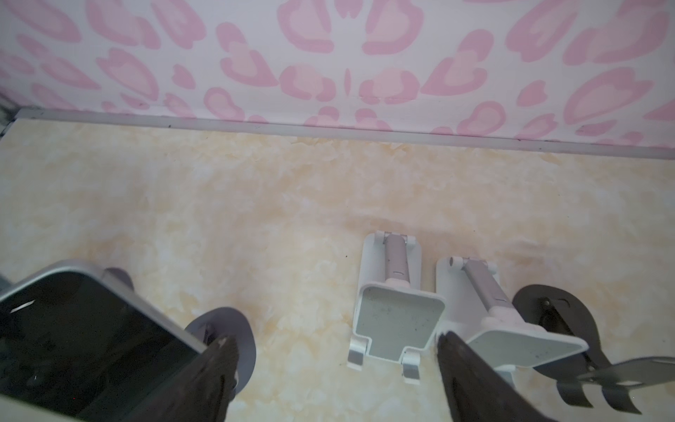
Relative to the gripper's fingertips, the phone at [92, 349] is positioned 5 inches to the left, 1 inch down and 1 inch forward.
